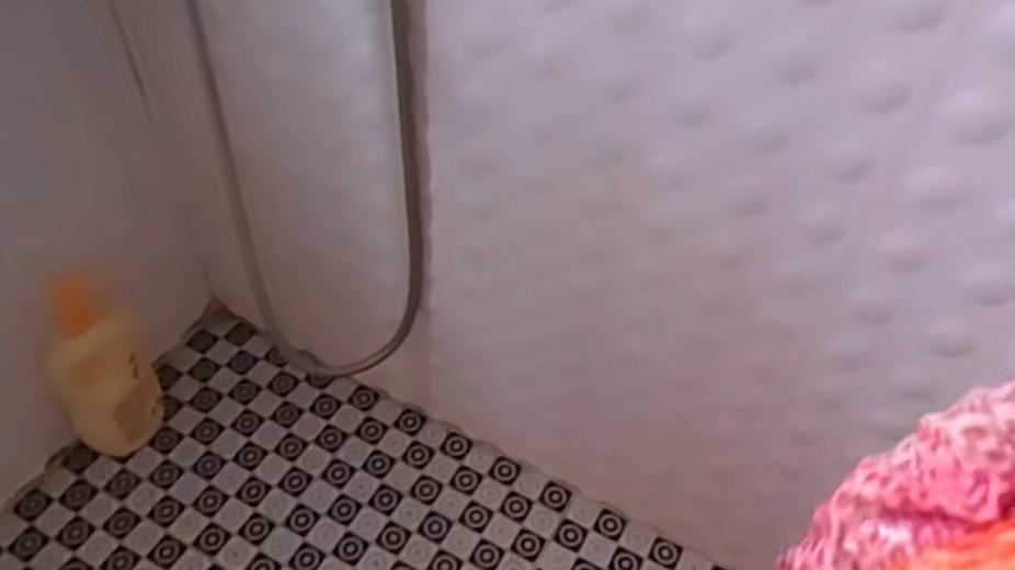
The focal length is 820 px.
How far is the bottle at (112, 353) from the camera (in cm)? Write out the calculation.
Opposite edges: (56, 277), (136, 450)
True span ≈ 21.2 cm
Apparent span = √((136 - 56)² + (450 - 277)²) = 191 px
Depth = focal length × true span / apparent span = 820 × 21.2 / 191 = 91.0 cm
